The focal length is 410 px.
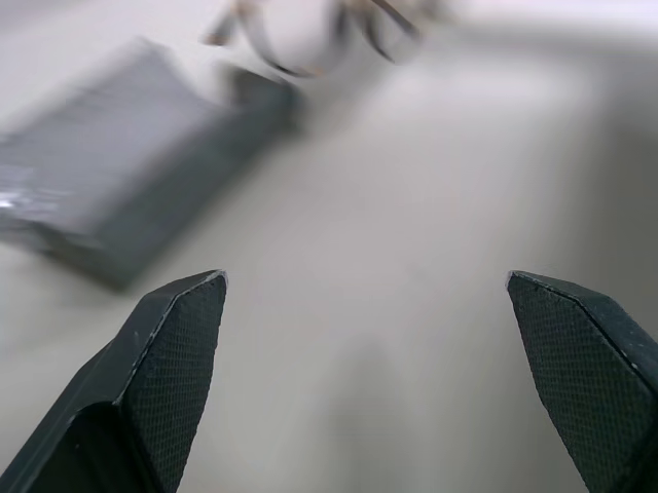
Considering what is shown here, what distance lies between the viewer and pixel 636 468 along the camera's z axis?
0.06 meters

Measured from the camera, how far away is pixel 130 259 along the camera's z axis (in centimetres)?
17.6

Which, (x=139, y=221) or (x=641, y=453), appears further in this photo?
(x=139, y=221)

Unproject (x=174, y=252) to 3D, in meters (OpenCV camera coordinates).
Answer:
(-0.075, 0.002, 0.195)

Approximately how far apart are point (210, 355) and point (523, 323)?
0.07m

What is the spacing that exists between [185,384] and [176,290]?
0.02 m

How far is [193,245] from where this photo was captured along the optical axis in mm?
201

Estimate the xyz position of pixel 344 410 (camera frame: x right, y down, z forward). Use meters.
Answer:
(0.005, 0.056, 0.139)

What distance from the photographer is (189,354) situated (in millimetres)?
76

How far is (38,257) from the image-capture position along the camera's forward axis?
197mm

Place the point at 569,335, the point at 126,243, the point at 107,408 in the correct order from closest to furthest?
the point at 107,408 < the point at 569,335 < the point at 126,243

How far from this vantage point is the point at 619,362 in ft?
0.20

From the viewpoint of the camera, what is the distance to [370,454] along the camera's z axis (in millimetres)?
128

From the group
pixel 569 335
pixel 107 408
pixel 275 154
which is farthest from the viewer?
pixel 275 154

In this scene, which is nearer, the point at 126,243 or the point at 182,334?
the point at 182,334

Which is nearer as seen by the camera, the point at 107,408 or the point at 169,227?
the point at 107,408

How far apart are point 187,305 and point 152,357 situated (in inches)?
0.62

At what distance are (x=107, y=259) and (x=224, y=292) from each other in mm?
97

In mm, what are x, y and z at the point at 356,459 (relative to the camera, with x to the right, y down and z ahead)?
(8, 67, 127)

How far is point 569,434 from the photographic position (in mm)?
74

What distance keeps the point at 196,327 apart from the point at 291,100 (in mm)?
195

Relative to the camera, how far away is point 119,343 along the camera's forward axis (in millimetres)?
64

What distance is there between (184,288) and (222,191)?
0.14m
